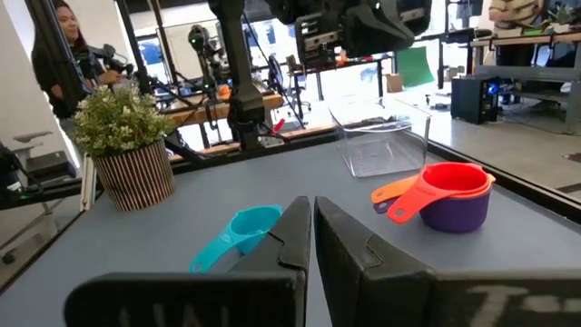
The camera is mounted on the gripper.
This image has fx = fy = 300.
What side-to-side motion aligns the claw with the blue measuring cup at <252, 222>?
0.06 metres left

Distance from the jaw tips to the handle at <227, 240> along the approach axis?
roughly 0.20 metres

How far are you from the purple cup at <455, 214>? Measure from the fingertips.
roughly 0.32 metres

Along the gripper's pointing direction, would the blue measuring cup at <252, 222> lie beyond a 0.3 metres advance?
no

Estimate the sideways and vertical offset of the handle at <227, 240> from the gripper's line of sight.
0.08 metres left, 0.15 metres down

